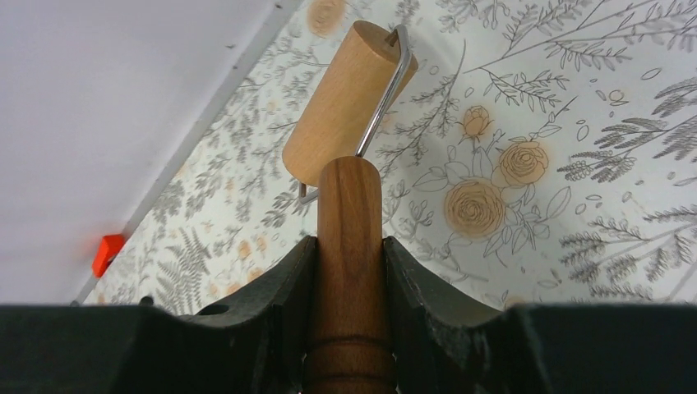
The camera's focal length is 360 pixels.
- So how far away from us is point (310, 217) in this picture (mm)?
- 306 mm
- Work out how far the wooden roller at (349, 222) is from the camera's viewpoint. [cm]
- 13.0 cm
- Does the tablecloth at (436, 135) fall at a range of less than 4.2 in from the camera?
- No
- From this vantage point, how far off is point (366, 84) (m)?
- 0.173 m
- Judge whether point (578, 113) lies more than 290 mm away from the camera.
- No
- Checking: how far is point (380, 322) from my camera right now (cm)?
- 11.0 cm
